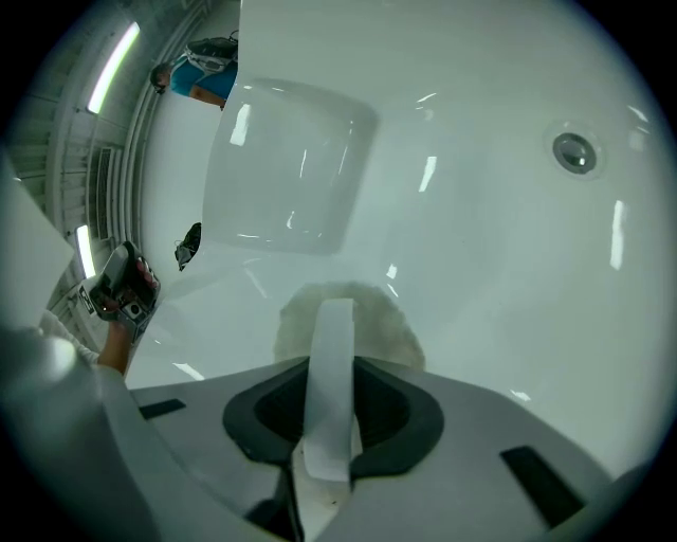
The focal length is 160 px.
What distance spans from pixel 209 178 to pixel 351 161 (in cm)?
44.3

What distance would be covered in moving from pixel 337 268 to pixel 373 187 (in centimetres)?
23.1

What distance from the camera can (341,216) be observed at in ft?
1.46

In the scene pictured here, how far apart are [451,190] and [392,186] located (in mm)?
129

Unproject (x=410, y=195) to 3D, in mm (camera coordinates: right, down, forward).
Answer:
(141, -162, 275)

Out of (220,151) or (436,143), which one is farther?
(220,151)

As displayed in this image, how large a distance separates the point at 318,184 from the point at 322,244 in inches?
6.92

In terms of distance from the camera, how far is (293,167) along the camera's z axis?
0.40 meters

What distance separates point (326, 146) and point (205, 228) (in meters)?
0.46

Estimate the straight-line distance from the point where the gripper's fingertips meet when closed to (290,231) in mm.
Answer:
432

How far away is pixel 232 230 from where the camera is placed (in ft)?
1.47

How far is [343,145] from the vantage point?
380mm

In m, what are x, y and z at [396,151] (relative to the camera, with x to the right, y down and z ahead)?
(0.131, -0.287, 0.295)

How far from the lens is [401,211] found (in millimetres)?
294

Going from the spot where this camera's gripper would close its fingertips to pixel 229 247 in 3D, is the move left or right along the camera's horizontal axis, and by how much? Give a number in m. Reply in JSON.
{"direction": "left", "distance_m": 0.348}

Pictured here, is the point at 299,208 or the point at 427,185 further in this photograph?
the point at 299,208

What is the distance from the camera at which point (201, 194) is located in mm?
392

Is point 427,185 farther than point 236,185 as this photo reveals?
No

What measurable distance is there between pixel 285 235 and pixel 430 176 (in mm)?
405

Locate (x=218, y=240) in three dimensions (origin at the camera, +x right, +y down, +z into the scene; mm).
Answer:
(-398, -127, 453)

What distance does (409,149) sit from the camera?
26.6 cm

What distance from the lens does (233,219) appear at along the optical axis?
43.6 cm

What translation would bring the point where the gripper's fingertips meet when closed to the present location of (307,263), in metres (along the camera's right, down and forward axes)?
(-0.084, -0.099, 0.356)

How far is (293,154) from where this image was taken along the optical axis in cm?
38.4
